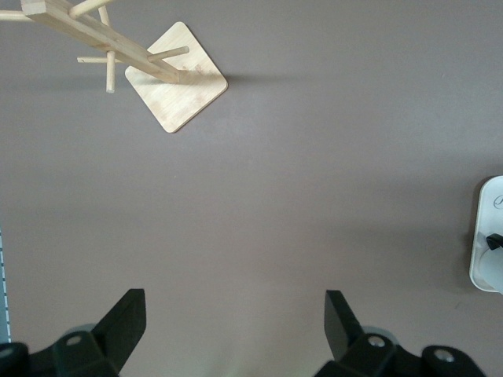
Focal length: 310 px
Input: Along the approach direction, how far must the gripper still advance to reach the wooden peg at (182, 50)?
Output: About 30.8 cm
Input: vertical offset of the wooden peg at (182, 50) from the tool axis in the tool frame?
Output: 24.6 cm up
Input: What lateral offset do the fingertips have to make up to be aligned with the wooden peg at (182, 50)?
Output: 9.6 cm to the left
